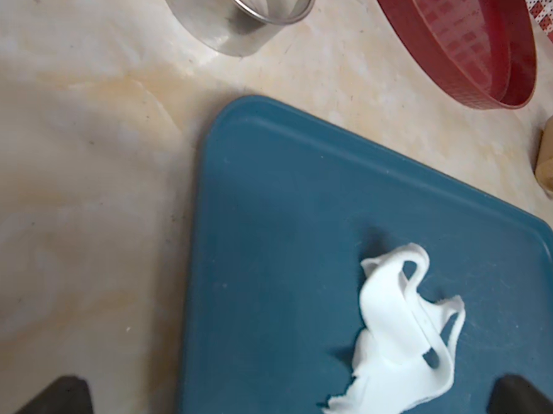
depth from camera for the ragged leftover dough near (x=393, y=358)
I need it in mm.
I'd say 215 mm.
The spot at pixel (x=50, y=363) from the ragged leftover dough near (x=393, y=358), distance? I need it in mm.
I'd say 152 mm.
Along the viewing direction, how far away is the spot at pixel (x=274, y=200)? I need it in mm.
Depth: 195 mm.
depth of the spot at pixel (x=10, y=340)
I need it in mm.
127 mm, roughly.
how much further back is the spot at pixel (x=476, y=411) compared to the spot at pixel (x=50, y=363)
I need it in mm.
I'd say 130 mm.
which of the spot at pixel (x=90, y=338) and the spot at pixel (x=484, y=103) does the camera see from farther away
The spot at pixel (x=484, y=103) is the farther one.
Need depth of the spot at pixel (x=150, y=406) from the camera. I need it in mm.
The spot at pixel (x=150, y=406) sits about 149 mm away.
